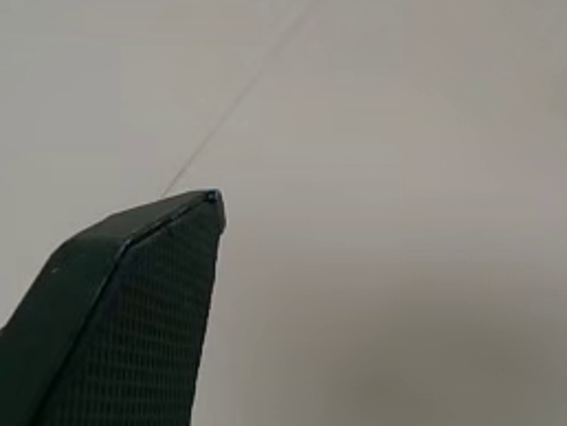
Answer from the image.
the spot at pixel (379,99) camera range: 319 mm
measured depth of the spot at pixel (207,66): 358 mm
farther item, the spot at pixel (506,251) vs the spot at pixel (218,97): the spot at pixel (218,97)
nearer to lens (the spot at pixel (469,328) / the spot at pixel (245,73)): the spot at pixel (469,328)
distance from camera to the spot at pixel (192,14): 384 mm
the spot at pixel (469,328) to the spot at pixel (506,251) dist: 29 mm
